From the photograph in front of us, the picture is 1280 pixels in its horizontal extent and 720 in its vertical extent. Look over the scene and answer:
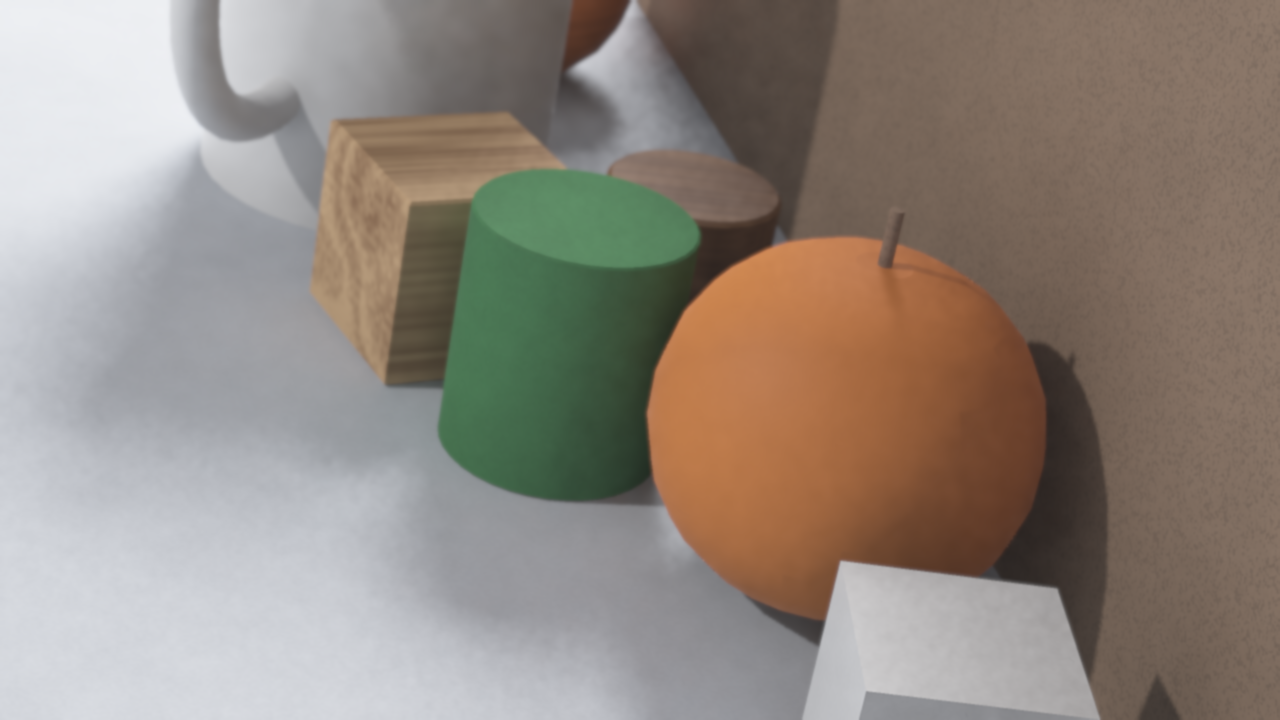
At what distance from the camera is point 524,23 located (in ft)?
1.73

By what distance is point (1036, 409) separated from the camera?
417 mm

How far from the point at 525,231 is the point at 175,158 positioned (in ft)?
0.47

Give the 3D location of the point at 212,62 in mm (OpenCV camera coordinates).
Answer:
(-84, -58, 494)

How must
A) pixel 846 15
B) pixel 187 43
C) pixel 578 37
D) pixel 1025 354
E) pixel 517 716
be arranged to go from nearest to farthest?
pixel 517 716, pixel 1025 354, pixel 187 43, pixel 846 15, pixel 578 37

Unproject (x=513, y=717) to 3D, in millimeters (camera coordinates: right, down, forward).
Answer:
(-20, 56, 395)

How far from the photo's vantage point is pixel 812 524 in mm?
402

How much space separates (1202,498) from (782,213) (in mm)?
205

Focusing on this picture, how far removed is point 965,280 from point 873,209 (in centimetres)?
10.1

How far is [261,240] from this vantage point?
1.734 feet

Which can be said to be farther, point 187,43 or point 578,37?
point 578,37

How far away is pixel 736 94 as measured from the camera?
0.61 metres

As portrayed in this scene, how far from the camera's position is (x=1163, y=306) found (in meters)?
0.40

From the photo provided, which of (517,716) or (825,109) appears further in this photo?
(825,109)

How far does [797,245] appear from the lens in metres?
0.43

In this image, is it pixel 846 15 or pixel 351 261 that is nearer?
pixel 351 261

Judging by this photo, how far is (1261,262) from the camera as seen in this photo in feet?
1.23

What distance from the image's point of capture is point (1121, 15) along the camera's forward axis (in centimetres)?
42.0

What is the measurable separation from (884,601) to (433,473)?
0.11 meters

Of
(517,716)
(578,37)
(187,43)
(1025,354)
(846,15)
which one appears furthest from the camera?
(578,37)

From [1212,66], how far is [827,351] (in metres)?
0.07

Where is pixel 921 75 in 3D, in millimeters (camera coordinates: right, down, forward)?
(56, -57, 502)

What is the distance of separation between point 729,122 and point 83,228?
0.17 m
